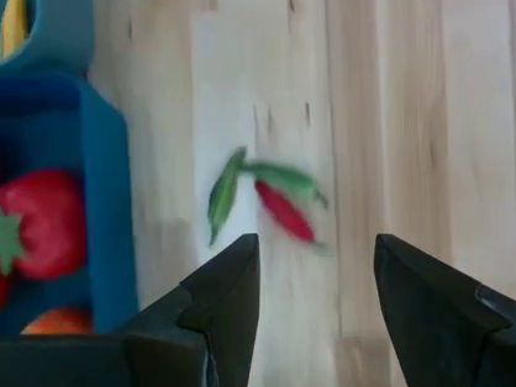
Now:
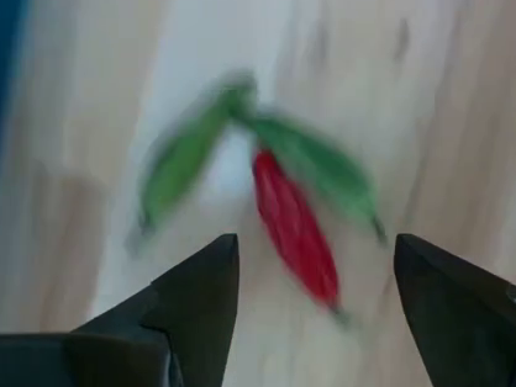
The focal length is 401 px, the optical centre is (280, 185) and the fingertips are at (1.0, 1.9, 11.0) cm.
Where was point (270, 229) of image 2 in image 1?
[272, 214]
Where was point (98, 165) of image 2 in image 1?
[181, 211]
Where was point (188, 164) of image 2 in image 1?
[226, 197]
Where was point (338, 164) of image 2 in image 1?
[295, 175]
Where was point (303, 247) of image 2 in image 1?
[291, 218]
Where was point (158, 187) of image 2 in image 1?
[215, 212]
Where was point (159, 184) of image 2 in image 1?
[215, 210]
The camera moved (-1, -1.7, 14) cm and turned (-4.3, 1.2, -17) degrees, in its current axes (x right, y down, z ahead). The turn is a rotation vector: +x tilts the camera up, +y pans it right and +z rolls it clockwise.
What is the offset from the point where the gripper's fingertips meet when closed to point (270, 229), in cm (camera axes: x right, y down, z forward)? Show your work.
Same point in image 1: (272, 214)
Lens distortion: small
Without the rotation = (272, 214) rotated by (4.3, -1.2, 17) degrees = (260, 179)
Shift in y = 179 - 229 = -50 px
Pixels from centre = 179 - 185 = -6 px
Depth = (focal length · move down - pixels from centre · move ahead) / shift = (401 · (-1.7) - (-6) · 14) / (-50) = (-681.7 - (-84)) / (-50) = -597.7 / (-50) = 12.0 cm
Right of the camera = (x - centre x) · depth / focal length = (270 - 280) · 12.0 / 401 = -0.3 cm
Down from the camera = (y - centre y) · depth / focal length = (229 - 185) · 12.0 / 401 = 1.3 cm
From the fingertips = (right, down, depth) - fingertips = (-0.3, 1.3, 12.0) - (1.0, 1.9, 11.0) = (-1.3, -0.6, 1.0) cm
Between the fingers? maybe
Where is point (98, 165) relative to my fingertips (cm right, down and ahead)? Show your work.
Same point in image 1: (181, 211)
Lens distortion: small
Without the rotation = (181, 211) rotated by (4.3, -1.2, 17) degrees = (173, 150)
Shift in x = 173 - 98 = 75 px
Pixels from centre = 173 - 280 = -107 px
Depth = (focal length · move right - pixels from centre · move ahead) / shift = (401 · (-1) - (-107) · 14) / 75 = (-401 - (-1498)) / 75 = 1097 / 75 = 14.6 cm
Right of the camera = (x - centre x) · depth / focal length = (98 - 280) · 14.6 / 401 = -6.6 cm
Down from the camera = (y - centre y) · depth / focal length = (165 - 185) · 14.6 / 401 = -0.7 cm
From the fingertips = (right, down, depth) - fingertips = (-6.6, -0.7, 14.6) - (1.0, 1.9, 11.0) = (-7.6, -2.6, 3.6) cm
Between the fingers? no
